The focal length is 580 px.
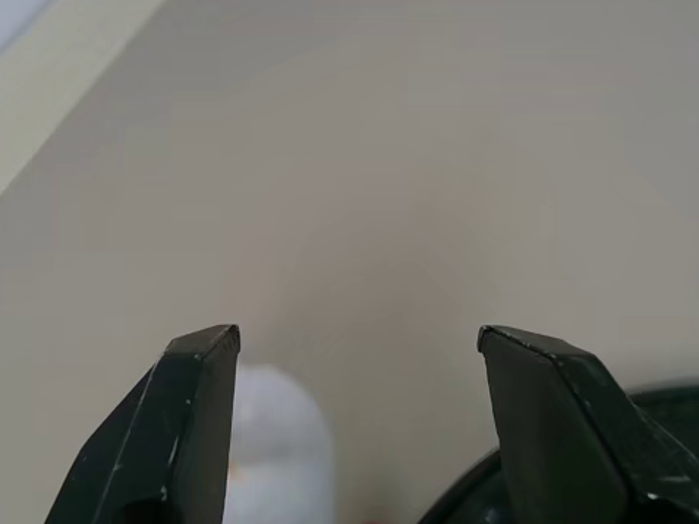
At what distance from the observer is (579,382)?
0.074 m

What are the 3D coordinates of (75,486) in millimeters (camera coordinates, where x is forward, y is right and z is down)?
(60, -30, 24)

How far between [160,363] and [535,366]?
0.052 meters

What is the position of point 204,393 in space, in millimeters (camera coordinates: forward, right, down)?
(73, -18, 17)

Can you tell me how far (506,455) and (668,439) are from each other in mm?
29

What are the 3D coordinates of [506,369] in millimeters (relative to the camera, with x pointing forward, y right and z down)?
(96, 26, 18)

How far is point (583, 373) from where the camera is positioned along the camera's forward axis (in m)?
0.076

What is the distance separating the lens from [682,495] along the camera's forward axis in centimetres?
6.1

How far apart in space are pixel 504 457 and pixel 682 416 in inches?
2.97

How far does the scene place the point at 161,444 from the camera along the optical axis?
63 millimetres

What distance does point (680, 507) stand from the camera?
6.0 centimetres

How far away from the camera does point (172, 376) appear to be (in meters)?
0.072

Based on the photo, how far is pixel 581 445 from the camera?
0.226 feet

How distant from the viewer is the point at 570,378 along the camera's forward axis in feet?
0.246

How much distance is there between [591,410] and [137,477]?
0.172ft

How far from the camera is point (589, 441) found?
67 mm
